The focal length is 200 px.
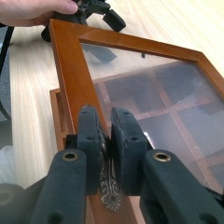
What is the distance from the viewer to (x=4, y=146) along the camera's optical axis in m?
0.394

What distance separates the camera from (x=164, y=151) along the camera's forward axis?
77 mm

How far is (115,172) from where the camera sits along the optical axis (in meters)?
0.091

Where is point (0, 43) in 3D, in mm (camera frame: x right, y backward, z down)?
(-796, -1355, -492)

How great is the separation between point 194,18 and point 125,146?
415mm

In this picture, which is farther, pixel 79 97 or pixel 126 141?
pixel 79 97

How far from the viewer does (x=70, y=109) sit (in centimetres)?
13.7

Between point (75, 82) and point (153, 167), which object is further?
point (75, 82)

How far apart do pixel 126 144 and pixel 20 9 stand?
0.289 meters

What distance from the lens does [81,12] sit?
0.307 metres

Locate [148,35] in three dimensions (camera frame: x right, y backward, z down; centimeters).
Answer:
(6.7, -38.7, -14.1)

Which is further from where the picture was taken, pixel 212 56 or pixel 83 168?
pixel 212 56

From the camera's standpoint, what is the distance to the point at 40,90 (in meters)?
0.312

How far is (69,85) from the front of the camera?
6.31 inches

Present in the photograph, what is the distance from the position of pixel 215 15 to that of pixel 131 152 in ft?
1.429

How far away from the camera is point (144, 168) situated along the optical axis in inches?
2.97

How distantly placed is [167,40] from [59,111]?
25.4 cm

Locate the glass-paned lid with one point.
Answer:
(163, 102)

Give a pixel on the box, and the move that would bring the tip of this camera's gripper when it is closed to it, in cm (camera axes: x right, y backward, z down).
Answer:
(75, 79), offset (-2.5, -5.4, -3.3)
